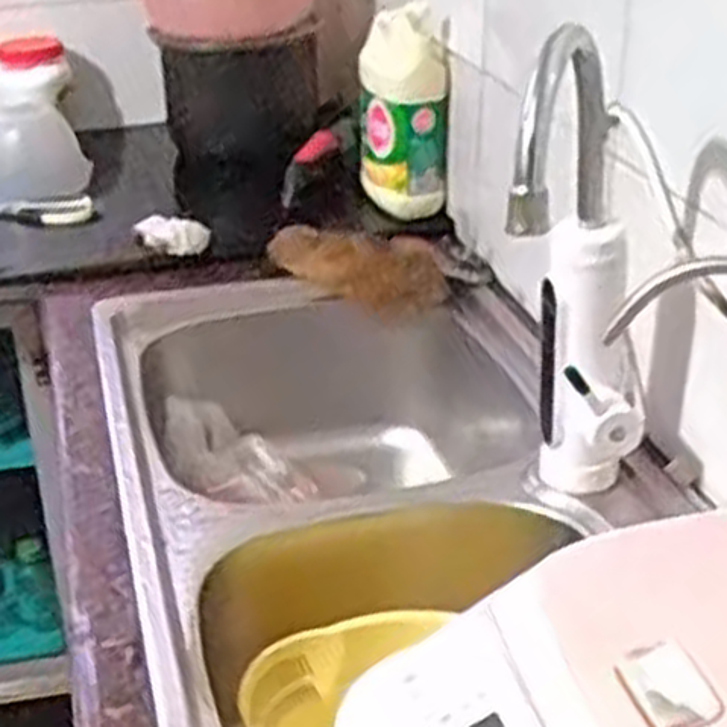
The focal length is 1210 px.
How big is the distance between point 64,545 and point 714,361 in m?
0.523

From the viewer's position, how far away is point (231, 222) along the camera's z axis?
1.935 meters

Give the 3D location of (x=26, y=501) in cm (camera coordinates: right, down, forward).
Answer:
(-50.0, 20.4, 176.7)

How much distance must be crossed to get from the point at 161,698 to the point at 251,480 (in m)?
0.562

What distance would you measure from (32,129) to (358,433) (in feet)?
2.082

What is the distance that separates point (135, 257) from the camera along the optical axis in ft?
4.822

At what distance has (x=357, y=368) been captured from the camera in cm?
138.8

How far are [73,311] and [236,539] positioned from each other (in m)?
0.489

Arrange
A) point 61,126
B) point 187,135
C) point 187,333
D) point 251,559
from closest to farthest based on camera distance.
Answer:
point 251,559 → point 187,333 → point 61,126 → point 187,135

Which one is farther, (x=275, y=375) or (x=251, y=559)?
(x=275, y=375)

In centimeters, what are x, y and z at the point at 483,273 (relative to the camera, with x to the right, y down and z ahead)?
(13.2, -9.8, 137.4)

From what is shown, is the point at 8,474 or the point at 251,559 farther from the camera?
the point at 8,474

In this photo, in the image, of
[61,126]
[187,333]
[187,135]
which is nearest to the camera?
[187,333]

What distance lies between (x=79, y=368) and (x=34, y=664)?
0.824 metres

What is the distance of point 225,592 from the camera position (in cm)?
93.2

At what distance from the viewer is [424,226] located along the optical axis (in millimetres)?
1523

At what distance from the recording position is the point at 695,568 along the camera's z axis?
53.9 centimetres

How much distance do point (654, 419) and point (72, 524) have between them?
1.550ft

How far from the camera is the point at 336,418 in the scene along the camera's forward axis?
4.602ft

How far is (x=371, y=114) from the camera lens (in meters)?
1.493

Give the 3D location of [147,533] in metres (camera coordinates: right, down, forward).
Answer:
(-0.168, 0.132, 0.933)

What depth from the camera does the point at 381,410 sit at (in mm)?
1406
